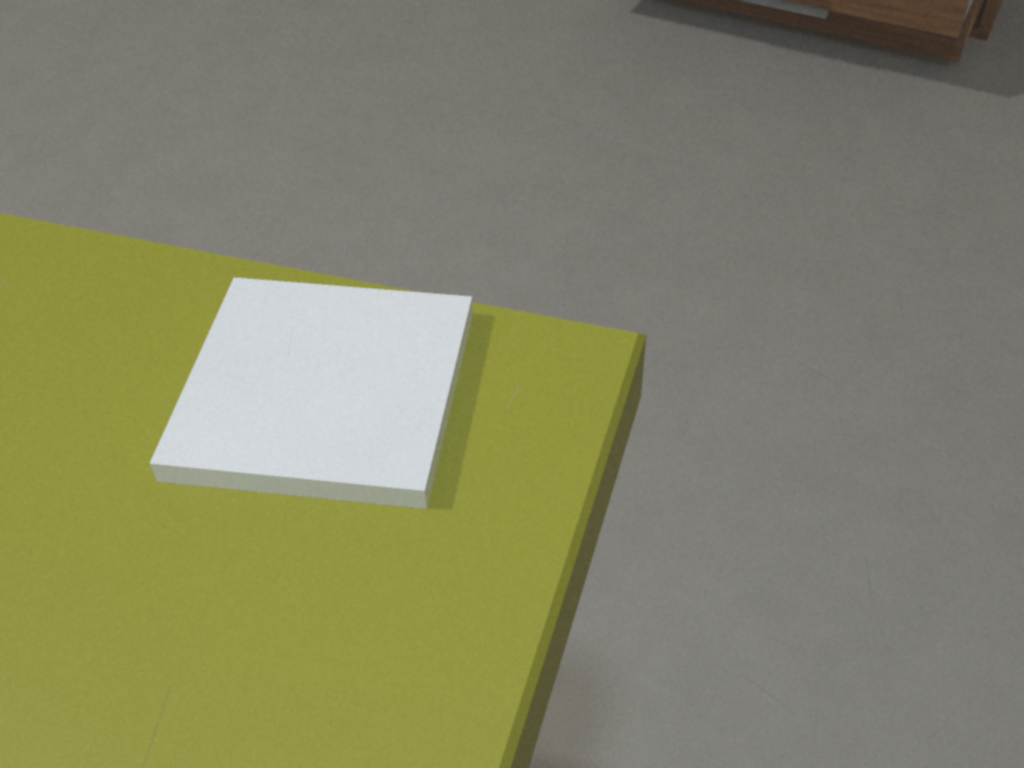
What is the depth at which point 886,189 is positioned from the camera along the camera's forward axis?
1391 millimetres

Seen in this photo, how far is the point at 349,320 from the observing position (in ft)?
1.066

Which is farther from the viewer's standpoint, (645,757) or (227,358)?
(645,757)

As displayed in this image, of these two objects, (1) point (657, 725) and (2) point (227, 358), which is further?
(1) point (657, 725)

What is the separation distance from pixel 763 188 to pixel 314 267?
535 mm

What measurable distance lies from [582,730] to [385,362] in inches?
26.90

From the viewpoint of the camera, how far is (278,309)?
0.329 meters

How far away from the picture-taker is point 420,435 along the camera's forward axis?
29.6 cm

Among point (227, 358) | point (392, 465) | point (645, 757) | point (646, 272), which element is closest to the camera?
point (392, 465)

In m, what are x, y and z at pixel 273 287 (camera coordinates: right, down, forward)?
(-0.068, -0.027, 0.335)

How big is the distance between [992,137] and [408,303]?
131.8 centimetres

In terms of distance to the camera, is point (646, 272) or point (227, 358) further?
point (646, 272)

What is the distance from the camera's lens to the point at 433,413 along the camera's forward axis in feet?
0.986

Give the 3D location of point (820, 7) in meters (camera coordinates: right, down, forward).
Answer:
(0.378, -0.461, 1.443)

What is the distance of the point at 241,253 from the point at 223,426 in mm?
1076

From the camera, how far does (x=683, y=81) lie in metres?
1.557

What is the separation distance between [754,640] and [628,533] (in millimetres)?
148

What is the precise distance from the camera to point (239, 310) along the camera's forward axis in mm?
329

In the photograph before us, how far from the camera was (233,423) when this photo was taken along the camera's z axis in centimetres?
30.0

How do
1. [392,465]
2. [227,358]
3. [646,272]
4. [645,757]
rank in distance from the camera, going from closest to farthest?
[392,465], [227,358], [645,757], [646,272]

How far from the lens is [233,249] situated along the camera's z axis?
134.3cm

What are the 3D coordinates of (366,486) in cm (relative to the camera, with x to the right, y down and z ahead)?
(-3.5, 2.5, 28.6)

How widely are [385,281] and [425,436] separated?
1019 millimetres
